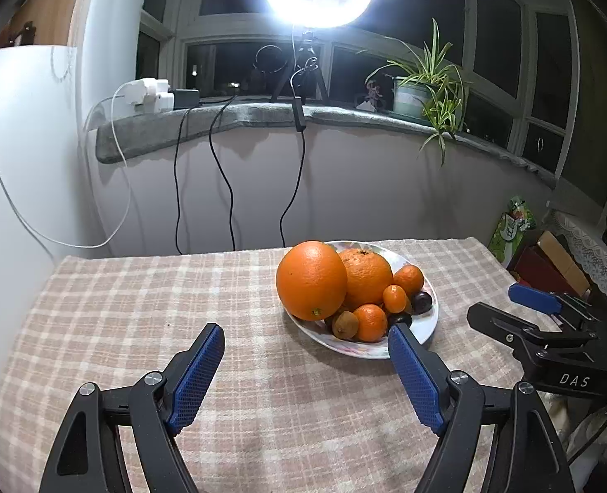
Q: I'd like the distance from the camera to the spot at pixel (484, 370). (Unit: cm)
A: 20.5 centimetres or so.
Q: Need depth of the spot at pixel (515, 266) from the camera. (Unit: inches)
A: 25.8 inches or so.
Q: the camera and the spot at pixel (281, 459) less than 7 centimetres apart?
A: No
